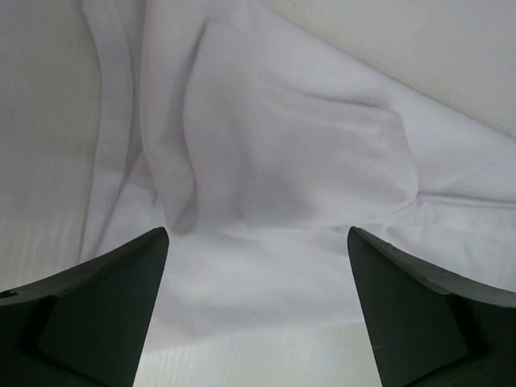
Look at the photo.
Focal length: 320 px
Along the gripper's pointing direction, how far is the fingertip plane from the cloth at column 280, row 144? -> about 7.0 centimeters
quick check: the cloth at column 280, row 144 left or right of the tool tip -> right
